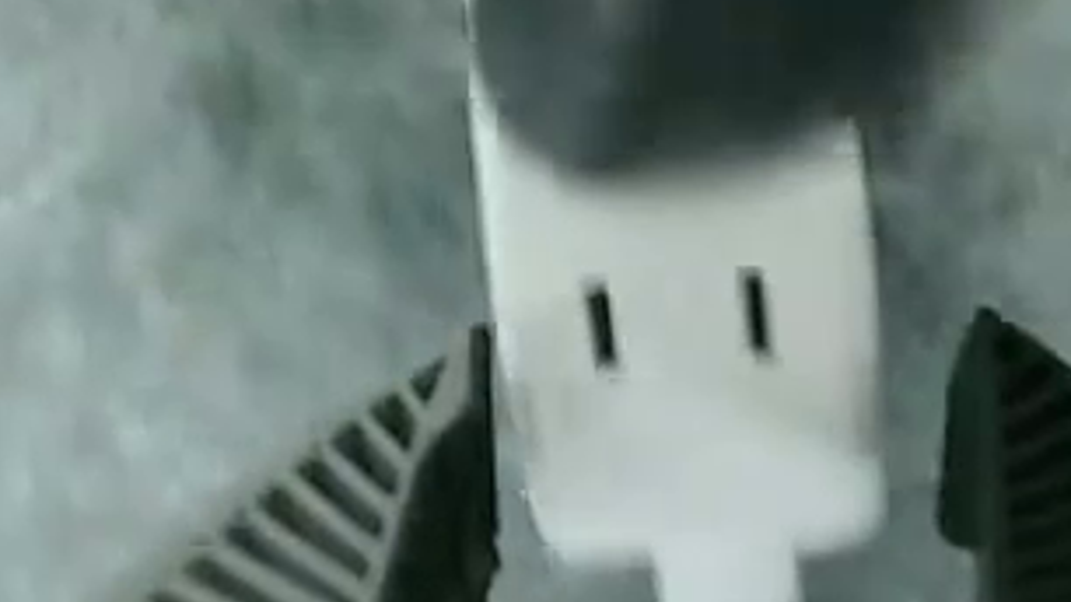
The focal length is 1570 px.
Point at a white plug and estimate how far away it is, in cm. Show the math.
Location: (684, 316)
Edges: (499, 355), (875, 326)
Apparent size = √((875 - 499)² + (355 - 326)²) = 377 px
Actual size ≈ 2.9 cm
Distance from the camera = focal length · actual size / apparent size = 1570 · 2.9 / 377 = 12.1 cm
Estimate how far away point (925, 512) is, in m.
0.14
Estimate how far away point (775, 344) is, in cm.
12.0
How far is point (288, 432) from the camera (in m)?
0.15
